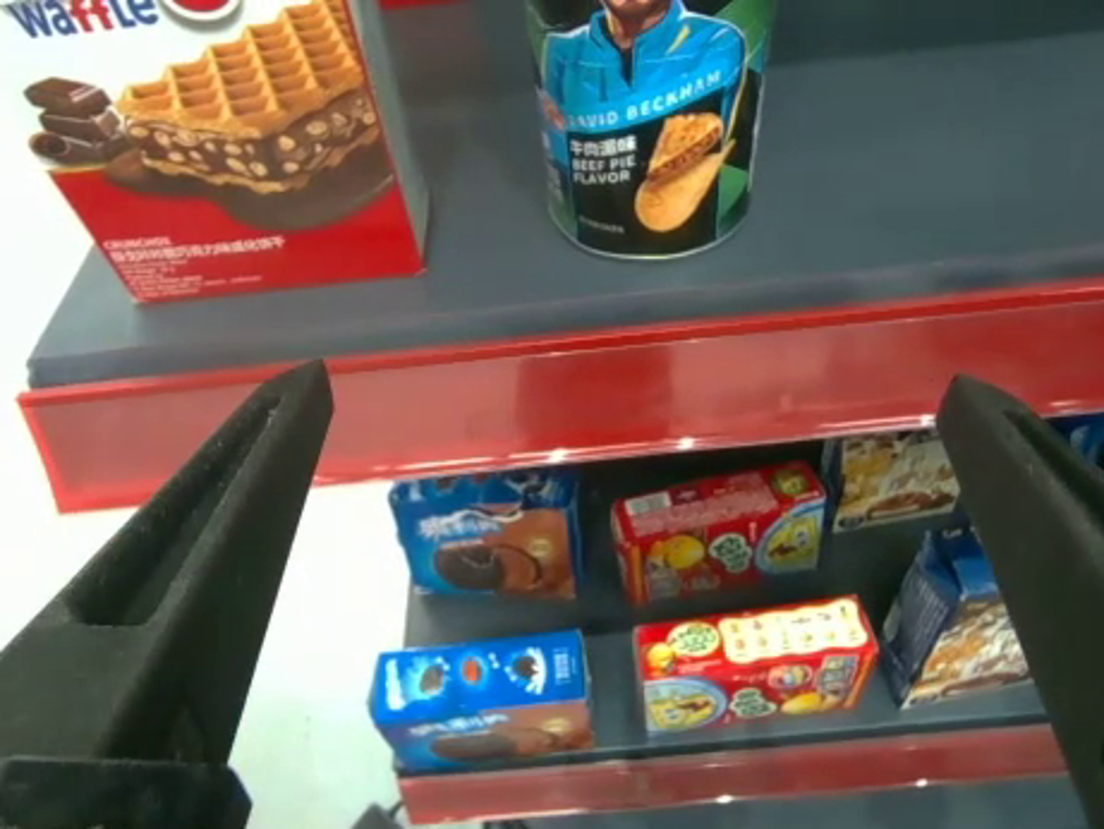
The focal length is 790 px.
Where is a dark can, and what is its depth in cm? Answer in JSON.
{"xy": [650, 63], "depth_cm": 19.9}
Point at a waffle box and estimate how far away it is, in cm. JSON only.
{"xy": [214, 132], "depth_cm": 20.9}
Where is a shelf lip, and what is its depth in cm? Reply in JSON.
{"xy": [990, 753], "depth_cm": 52.8}
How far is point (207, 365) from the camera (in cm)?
23.7
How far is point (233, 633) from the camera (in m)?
0.09
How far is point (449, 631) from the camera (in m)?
0.59
